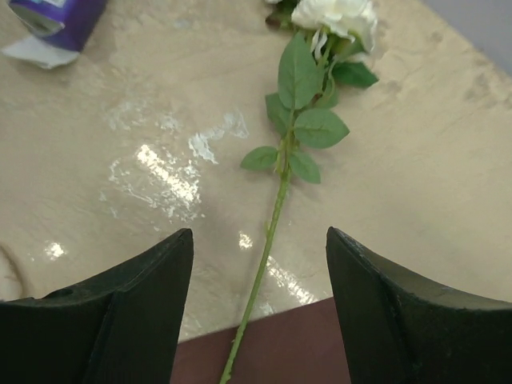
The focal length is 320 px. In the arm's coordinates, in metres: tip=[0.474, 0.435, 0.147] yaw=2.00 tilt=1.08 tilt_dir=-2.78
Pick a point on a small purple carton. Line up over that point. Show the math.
Small purple carton: at (62, 23)
Going straight down, the gripper lands at: (243, 246)
Error right in the image ~ -0.148 m
Error up in the image ~ 0.171 m
Image right, in the arm's axes = (cos(yaw), sin(yaw)) = (cos(2.00), sin(2.00)) = (-0.416, 0.909)
Image up, in the arm's axes = (-sin(yaw), cos(yaw)) = (-0.909, -0.416)
Move = error right * image right + error up * image up = -0.148 * (-0.416, 0.909) + 0.171 * (-0.909, -0.416) = (-0.094, -0.206) m
Goal = tip + move = (0.474, 0.435) + (-0.094, -0.206) = (0.380, 0.229) m
Length of the move = sqrt((-0.094)**2 + (-0.206)**2) = 0.226 m
Lined up already (within 0.02 m)? 0.226 >= 0.02, so no
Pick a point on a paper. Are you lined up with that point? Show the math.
Paper: at (30, 50)
Going straight down, the gripper lands at: (243, 246)
Error right in the image ~ -0.188 m
Error up in the image ~ 0.168 m
Image right, in the arm's axes = (cos(yaw), sin(yaw)) = (cos(2.00), sin(2.00)) = (-0.416, 0.909)
Image up, in the arm's axes = (-sin(yaw), cos(yaw)) = (-0.909, -0.416)
Move = error right * image right + error up * image up = -0.188 * (-0.416, 0.909) + 0.168 * (-0.909, -0.416) = (-0.075, -0.241) m
Goal = tip + move = (0.474, 0.435) + (-0.075, -0.241) = (0.399, 0.194) m
Length of the move = sqrt((-0.075)**2 + (-0.241)**2) = 0.252 m
Lined up (within 0.02 m)? 0.252 >= 0.02, so no
